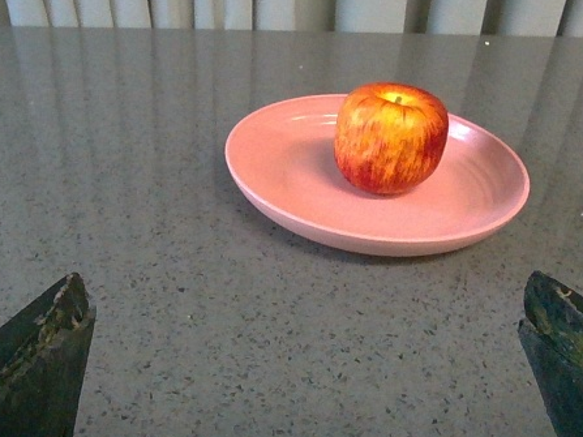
### If this photo were flipped horizontally, which side would the apple be on, left or right?
left

### If the image were rotated a full 360 degrees, which side would the apple be on, right or left?
right

